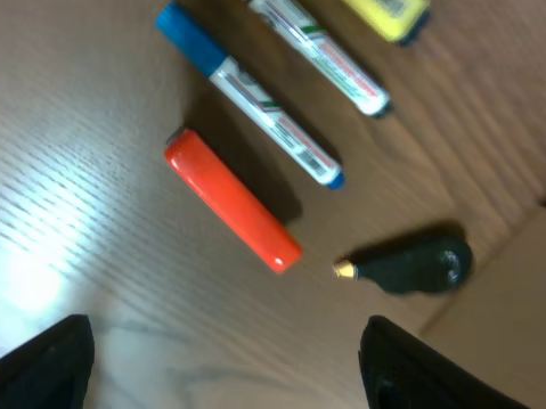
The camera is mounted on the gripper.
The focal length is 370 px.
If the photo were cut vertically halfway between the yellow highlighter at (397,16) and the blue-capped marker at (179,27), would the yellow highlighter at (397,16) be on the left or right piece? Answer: right
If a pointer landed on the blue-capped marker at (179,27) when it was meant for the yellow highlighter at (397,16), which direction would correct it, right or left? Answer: right
